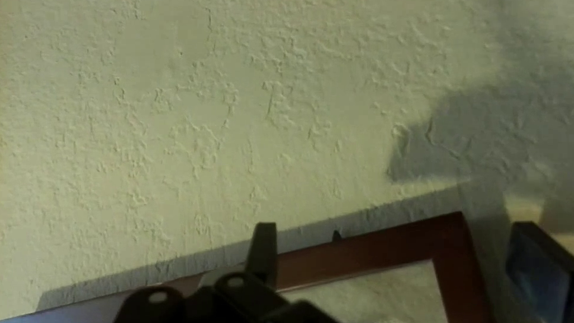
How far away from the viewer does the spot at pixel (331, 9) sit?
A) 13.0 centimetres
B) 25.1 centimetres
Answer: B
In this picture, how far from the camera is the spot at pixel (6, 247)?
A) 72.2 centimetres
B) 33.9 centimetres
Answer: B
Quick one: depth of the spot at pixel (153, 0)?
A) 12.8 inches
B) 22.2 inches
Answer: A
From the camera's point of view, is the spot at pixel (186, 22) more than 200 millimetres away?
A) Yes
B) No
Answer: A
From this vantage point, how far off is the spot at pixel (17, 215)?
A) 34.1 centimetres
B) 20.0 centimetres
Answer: A
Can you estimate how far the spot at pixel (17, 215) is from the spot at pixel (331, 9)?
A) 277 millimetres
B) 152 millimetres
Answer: A
